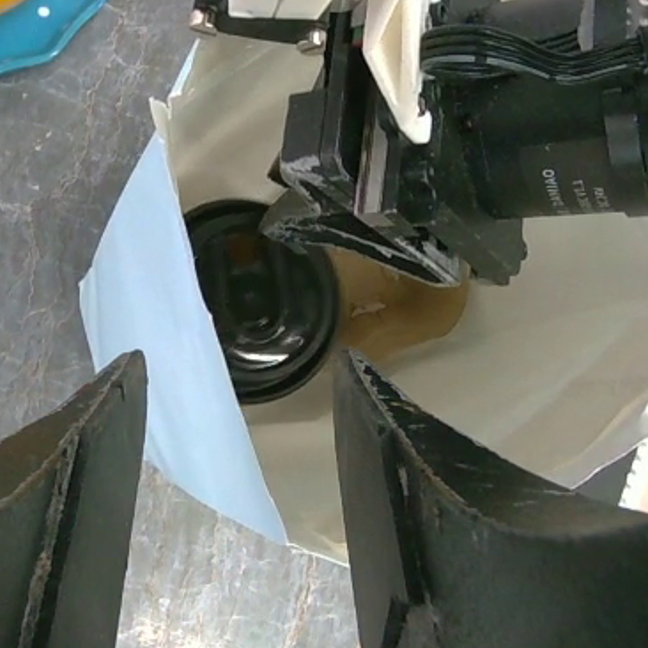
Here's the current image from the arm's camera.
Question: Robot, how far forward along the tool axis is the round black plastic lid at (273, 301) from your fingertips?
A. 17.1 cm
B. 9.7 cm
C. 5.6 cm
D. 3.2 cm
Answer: B

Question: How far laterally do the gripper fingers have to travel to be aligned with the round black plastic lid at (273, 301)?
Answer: 1.4 cm to the right

